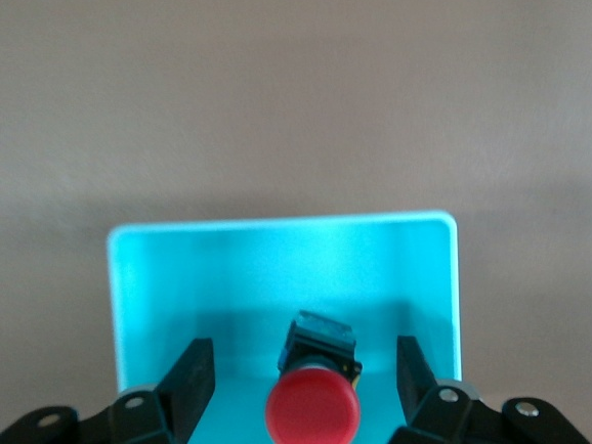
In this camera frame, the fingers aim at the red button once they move down.
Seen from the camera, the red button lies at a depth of 6.1 inches.
